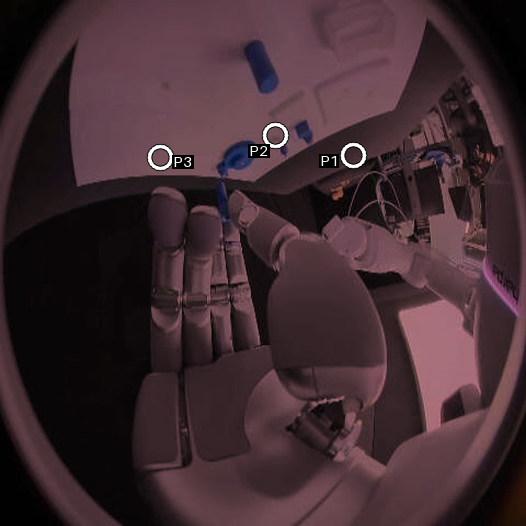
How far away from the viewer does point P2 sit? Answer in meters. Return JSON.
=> {"result_m": 0.22}
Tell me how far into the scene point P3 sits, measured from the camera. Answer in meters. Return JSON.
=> {"result_m": 0.15}
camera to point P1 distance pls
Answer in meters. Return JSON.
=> {"result_m": 0.43}
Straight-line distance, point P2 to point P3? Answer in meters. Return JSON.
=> {"result_m": 0.18}
